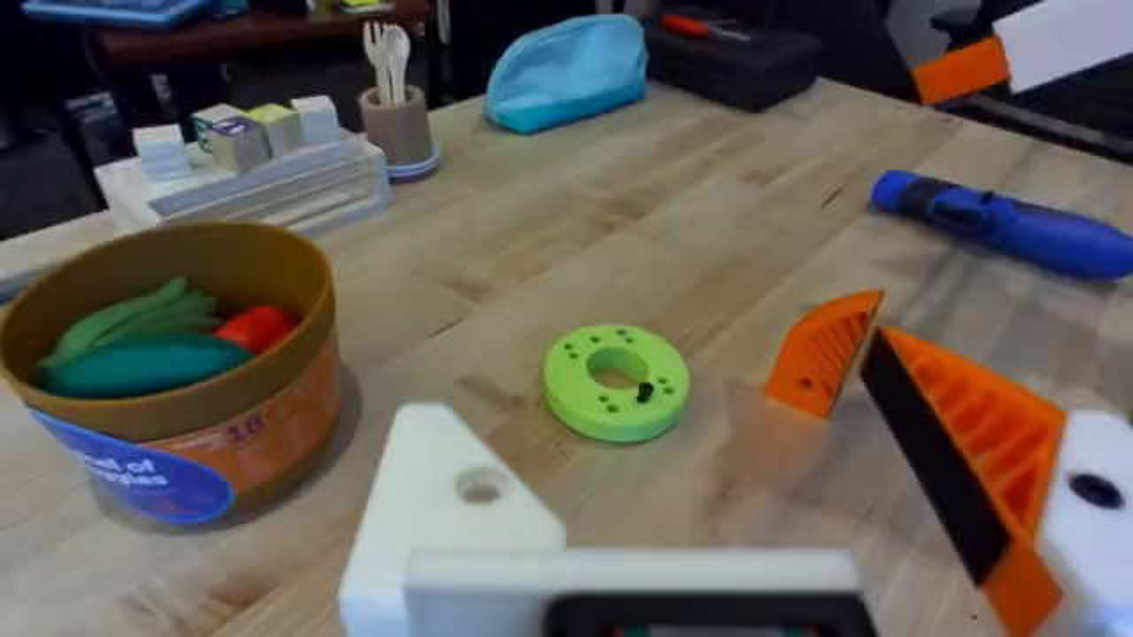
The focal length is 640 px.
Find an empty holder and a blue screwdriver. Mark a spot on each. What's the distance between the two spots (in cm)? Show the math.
Empty holder: at (266, 186), depth: about 49.7 cm
Blue screwdriver: at (1008, 227), depth: about 53.8 cm
Offset across the image: about 60.1 cm
Depth offset = 53.8 - 49.7 = 4.1 cm
Straight-line distance = sqrt(offset across the image^2 + depth offset^2) = sqrt(60.1^2 + 4.1^2) = 60.2 cm
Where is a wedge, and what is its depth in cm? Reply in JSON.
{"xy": [827, 356], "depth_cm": 36.9}
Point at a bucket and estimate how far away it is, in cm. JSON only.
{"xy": [169, 379], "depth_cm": 26.3}
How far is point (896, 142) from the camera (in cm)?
73.9
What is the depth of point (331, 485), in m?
0.34
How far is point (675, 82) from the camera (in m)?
0.83
